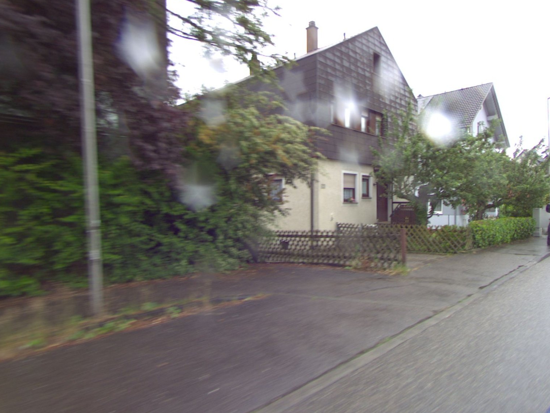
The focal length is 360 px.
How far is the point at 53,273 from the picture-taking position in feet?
19.3

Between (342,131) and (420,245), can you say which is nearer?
(420,245)

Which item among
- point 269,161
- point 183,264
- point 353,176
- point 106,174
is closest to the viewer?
point 106,174

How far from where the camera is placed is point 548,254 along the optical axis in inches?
423

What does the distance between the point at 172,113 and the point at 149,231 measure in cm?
244

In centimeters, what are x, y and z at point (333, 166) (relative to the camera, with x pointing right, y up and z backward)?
(230, 150, -1409)

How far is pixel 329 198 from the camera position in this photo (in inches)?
548

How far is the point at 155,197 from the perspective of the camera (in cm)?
638

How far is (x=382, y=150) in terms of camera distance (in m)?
14.5

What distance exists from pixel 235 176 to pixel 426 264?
16.5ft

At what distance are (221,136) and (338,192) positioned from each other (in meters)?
7.76

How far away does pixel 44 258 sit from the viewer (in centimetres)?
578

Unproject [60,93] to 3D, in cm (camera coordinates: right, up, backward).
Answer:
(-273, 139, -472)

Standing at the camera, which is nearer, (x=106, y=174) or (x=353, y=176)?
(x=106, y=174)

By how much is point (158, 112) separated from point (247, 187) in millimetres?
3339

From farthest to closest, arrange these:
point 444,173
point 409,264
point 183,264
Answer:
point 444,173 → point 409,264 → point 183,264

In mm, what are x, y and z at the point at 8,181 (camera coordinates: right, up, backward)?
(-4063, 374, -5685)

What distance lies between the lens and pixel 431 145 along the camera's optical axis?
1358cm

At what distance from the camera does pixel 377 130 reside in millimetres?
16970

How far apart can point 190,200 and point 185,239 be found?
772 millimetres

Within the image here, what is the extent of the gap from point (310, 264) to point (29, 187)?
6118 mm

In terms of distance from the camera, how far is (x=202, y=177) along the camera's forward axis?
706 centimetres

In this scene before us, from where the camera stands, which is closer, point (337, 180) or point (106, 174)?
point (106, 174)
